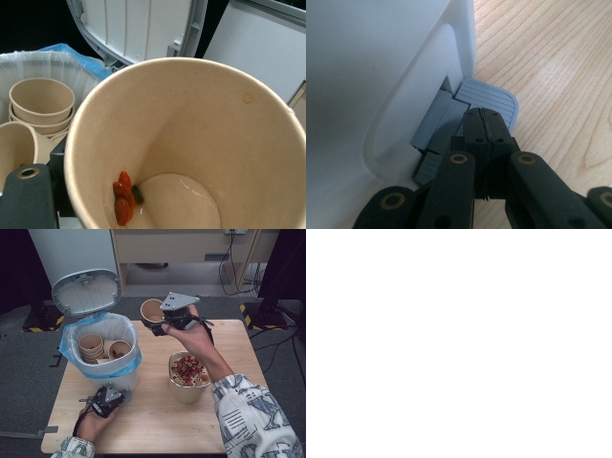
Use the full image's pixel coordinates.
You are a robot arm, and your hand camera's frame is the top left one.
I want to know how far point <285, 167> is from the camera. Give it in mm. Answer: 74 mm.
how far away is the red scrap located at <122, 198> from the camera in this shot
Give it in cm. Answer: 11.4 cm.
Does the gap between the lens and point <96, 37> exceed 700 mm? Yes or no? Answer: No.
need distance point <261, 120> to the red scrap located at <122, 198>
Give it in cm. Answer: 7.7 cm.
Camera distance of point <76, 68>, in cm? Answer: 30.4 cm.
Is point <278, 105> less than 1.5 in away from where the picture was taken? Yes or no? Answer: No.
